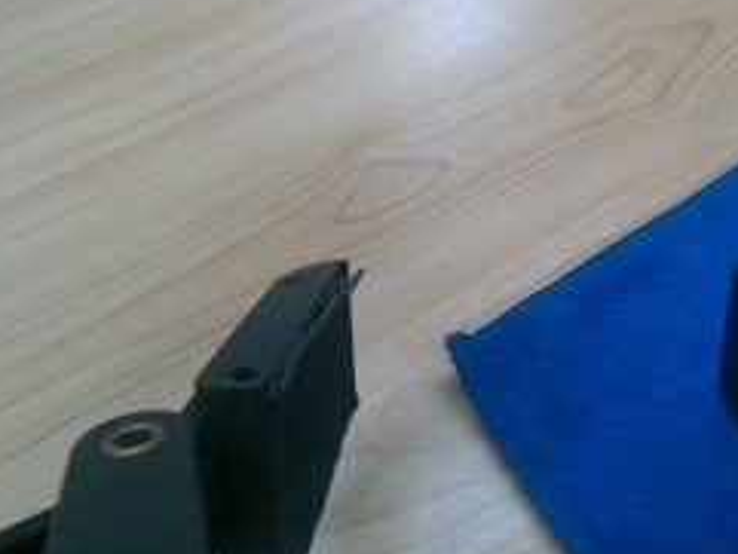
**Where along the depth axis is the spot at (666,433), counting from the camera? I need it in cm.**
12.4 centimeters

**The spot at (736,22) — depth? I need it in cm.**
18.9 centimeters

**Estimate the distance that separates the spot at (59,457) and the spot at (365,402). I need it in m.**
0.059 meters

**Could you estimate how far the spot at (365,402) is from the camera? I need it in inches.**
5.4 inches

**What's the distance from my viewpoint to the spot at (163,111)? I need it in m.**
0.186 meters

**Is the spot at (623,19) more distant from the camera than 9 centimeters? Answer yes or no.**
yes

